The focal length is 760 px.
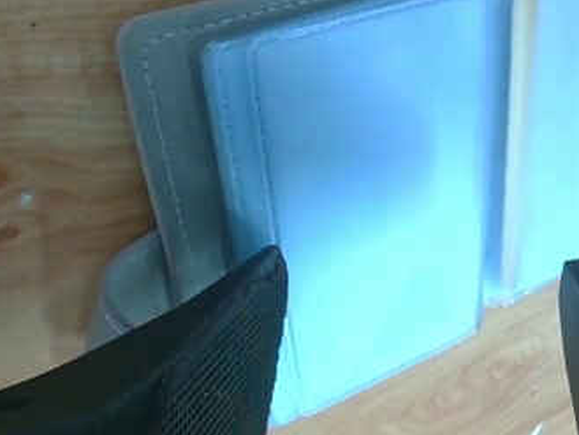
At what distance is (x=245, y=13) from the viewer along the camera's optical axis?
0.138 metres

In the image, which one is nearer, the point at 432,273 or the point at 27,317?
the point at 27,317

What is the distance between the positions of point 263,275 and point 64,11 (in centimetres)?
5.3

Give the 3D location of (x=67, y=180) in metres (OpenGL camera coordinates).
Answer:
(-0.037, 0.007, -0.140)

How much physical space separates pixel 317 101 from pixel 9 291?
0.065m

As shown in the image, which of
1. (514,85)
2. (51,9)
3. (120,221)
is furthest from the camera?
(514,85)

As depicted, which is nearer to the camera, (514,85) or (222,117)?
(222,117)

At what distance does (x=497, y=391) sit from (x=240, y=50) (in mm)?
161

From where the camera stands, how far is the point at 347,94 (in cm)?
15.1

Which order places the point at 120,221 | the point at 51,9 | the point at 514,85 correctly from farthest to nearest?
the point at 514,85, the point at 120,221, the point at 51,9

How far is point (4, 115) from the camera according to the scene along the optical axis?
0.130 meters

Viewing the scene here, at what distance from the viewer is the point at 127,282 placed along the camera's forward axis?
0.502 ft

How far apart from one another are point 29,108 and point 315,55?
0.163 ft

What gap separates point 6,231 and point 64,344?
1.11 inches

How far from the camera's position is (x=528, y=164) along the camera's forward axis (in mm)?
191

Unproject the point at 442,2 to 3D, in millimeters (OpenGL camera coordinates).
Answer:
(32, 44, -152)

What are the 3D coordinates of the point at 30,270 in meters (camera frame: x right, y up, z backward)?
(-0.045, -0.009, -0.145)

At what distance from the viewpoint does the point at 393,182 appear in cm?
16.9

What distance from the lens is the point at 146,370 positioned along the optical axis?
0.307 ft

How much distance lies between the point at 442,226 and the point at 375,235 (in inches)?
0.80

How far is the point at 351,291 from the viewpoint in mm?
178

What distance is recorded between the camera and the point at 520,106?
0.179 metres

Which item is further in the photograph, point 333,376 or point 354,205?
point 333,376
